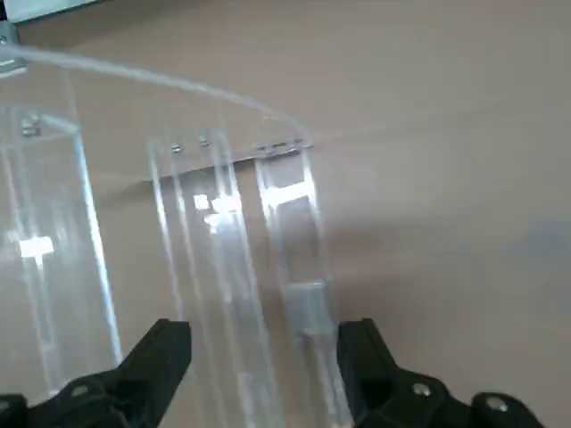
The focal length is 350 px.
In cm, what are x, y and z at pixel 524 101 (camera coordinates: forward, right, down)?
(29.7, 20.5, -10.1)

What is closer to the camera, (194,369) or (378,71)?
(378,71)

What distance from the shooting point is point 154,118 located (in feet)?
1.087

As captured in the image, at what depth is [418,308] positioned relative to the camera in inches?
12.14

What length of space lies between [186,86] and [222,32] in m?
0.061

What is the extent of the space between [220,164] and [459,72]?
23.0 cm

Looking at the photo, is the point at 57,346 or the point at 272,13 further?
the point at 57,346

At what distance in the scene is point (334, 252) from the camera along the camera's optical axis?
31.5 centimetres

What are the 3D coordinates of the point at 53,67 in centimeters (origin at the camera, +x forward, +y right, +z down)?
(34.2, -23.5, -15.1)

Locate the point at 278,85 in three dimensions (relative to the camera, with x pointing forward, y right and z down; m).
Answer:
(0.319, -0.009, -0.123)

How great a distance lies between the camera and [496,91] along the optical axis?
11.77 inches

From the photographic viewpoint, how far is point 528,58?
0.296 metres

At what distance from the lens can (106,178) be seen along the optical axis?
337mm

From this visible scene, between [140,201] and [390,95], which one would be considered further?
[140,201]

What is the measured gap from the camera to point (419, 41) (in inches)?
12.02

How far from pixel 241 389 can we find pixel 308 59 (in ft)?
1.034

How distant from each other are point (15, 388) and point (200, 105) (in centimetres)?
34.3

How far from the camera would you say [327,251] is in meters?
0.316

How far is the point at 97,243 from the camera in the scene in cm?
33.9

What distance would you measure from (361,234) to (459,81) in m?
0.161

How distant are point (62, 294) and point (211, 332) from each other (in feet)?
0.520
